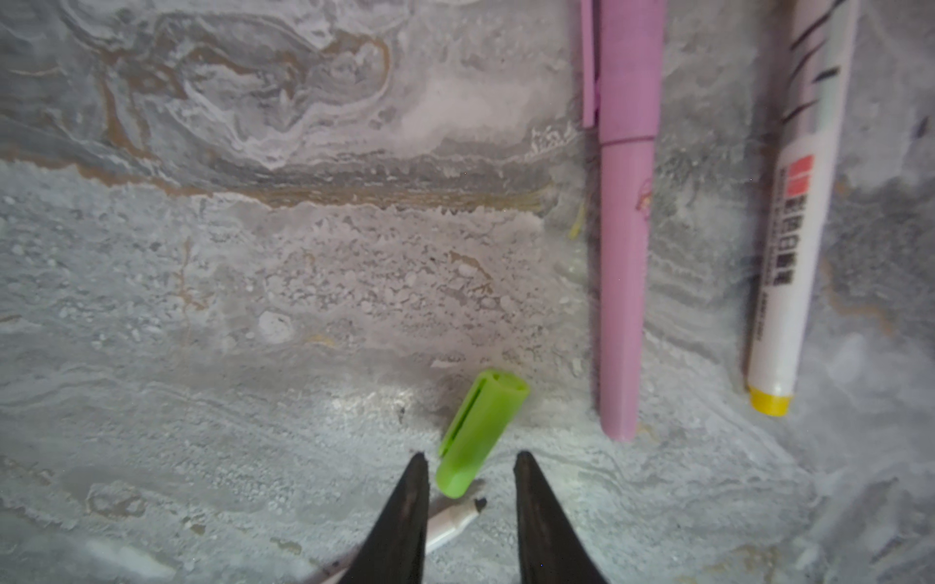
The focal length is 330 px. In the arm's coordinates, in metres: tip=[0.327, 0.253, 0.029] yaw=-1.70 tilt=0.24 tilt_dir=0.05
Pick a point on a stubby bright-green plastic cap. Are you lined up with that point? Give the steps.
Stubby bright-green plastic cap: pixel (477, 429)
Spot straight below the gripper: (467, 456)
Error right in the picture ~ 0.003 m
Error up in the picture ~ 0.008 m
Picture right, in the arm's axes = (cos(yaw), sin(yaw)) = (cos(-1.70), sin(-1.70)) = (-0.129, -0.992)
Picture up, in the arm's axes = (-sin(yaw), cos(yaw)) = (0.992, -0.129)
Move = error right * picture right + error up * picture up = 0.003 * (-0.129, -0.992) + 0.008 * (0.992, -0.129) = (0.008, -0.004) m
Goal = tip + move = (0.327, 0.253) + (0.008, -0.004) = (0.335, 0.249) m
Distance to move = sqrt(0.008**2 + (-0.004)**2) = 0.009 m
Lined up (within 0.02 m)? 0.009 < 0.02, so yes
